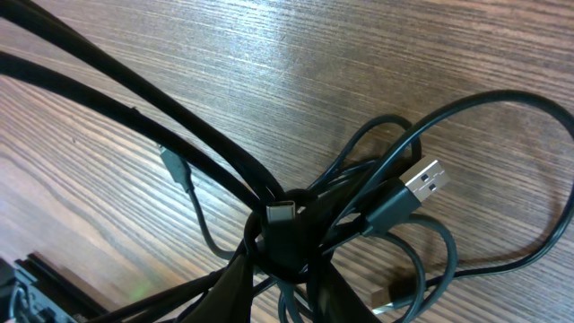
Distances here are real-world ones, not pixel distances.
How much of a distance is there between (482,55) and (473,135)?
0.116 feet

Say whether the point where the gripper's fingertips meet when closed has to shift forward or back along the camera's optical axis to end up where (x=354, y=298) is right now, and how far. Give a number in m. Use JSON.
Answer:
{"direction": "back", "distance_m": 0.030}

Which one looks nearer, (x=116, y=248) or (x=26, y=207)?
(x=116, y=248)

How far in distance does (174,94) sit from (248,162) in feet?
0.48

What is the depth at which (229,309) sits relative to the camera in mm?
60

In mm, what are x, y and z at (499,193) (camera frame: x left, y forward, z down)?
(-102, 136, 15)

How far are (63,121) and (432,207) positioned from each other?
313 millimetres

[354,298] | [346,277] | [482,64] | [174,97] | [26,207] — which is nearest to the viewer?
[354,298]

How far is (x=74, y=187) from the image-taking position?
0.951 feet

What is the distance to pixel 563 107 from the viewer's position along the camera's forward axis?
0.12m

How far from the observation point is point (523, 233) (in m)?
0.14

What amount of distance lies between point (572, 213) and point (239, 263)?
0.475 feet

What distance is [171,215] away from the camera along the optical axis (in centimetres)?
23.8

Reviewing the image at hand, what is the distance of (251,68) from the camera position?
174 millimetres

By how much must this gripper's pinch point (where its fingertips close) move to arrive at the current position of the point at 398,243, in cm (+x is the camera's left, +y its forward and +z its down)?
(-6.2, 6.1, 1.0)

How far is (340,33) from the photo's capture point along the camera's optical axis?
14.8 centimetres

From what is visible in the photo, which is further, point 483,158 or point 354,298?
point 483,158

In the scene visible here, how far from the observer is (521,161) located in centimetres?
12.9

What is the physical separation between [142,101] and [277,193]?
6.94 inches

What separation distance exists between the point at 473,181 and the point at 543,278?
56 mm

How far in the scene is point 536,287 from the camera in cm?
13.9

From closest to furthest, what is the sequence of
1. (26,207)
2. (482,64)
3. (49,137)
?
(482,64) < (49,137) < (26,207)

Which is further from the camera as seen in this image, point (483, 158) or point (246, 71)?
point (246, 71)

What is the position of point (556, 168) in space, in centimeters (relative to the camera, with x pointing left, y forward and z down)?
(-11.8, 12.5, 0.3)

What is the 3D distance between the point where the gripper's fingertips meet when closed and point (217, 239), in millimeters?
140

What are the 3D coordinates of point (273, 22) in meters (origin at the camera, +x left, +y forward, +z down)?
(0.006, 0.161, -0.077)

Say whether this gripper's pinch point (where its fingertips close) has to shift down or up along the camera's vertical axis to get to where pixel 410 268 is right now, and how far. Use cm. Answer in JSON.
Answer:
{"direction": "down", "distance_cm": 2.6}
